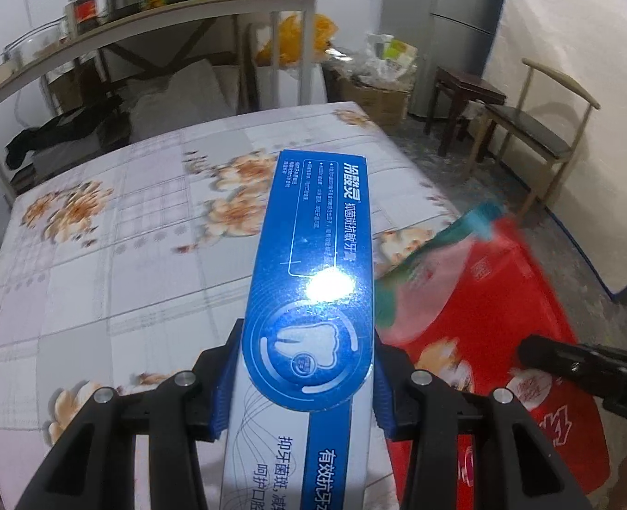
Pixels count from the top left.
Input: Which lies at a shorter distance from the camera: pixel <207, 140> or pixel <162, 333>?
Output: That would be pixel <162, 333>.
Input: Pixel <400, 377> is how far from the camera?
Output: Pixel <400, 377> sits about 8 cm away.
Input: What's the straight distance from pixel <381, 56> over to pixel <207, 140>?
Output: Somewhere around 179 cm.
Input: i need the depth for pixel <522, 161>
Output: Its depth is about 124 cm.
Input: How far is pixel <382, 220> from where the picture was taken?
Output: The camera is 30 cm from pixel <382, 220>.
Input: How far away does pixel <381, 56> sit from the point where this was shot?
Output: About 158 cm.
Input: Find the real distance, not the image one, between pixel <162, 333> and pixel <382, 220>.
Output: 25 cm or so.
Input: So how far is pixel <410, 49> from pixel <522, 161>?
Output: Around 93 cm, point to point.
